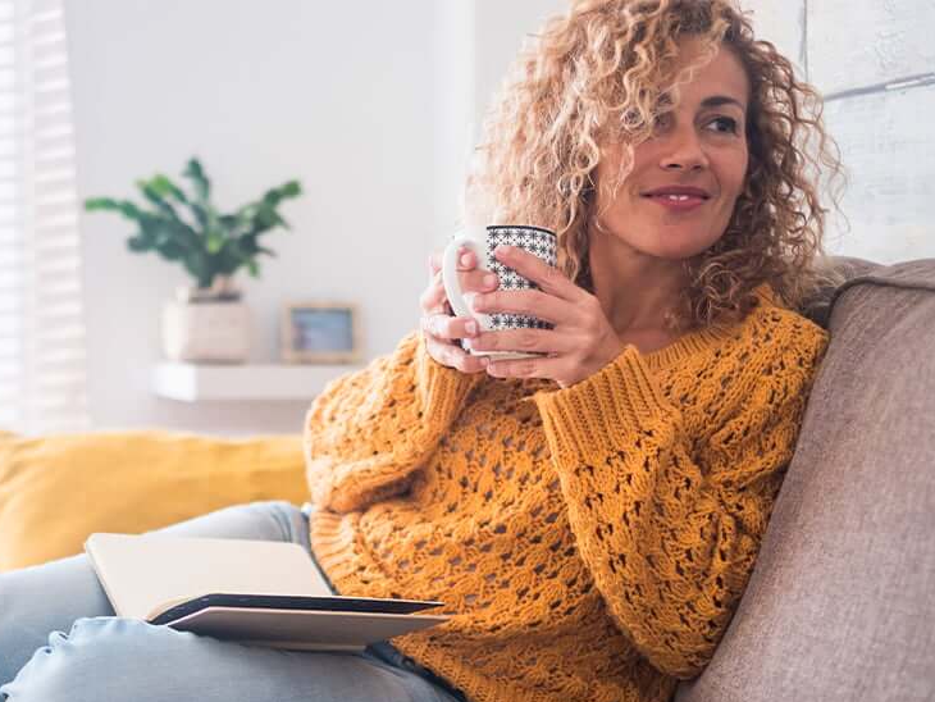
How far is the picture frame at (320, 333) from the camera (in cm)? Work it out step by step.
Edges: (280, 333), (359, 333)
Physical span ~ 19.1 cm
Span in the image = 359 - 280 = 79 px
Focal length ~ 1280 px
Depth = focal length * physical span / span in the image = 1280 * 19.1 / 79 = 309.5 cm
